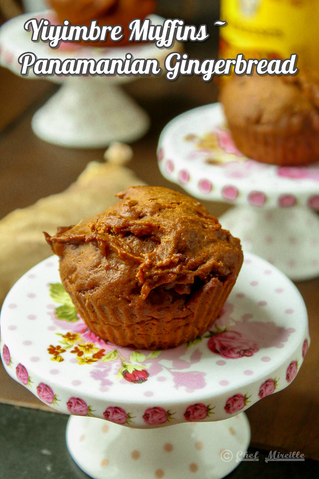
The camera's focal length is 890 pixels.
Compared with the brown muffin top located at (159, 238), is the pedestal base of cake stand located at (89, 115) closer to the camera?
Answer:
no
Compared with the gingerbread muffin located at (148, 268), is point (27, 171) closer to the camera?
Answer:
no
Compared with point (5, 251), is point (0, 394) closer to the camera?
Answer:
yes
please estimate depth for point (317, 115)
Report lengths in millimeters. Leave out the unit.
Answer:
444
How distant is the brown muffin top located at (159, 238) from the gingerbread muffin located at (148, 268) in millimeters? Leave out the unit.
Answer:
14
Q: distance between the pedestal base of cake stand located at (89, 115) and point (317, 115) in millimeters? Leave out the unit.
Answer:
246
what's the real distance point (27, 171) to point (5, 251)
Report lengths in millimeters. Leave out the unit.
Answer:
148
